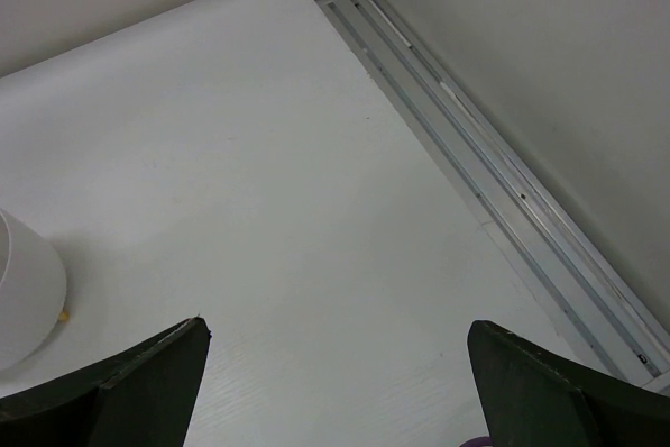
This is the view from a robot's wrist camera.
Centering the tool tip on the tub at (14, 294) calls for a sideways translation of twenty-five centimetres left.
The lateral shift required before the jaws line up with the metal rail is eighteen centimetres right.
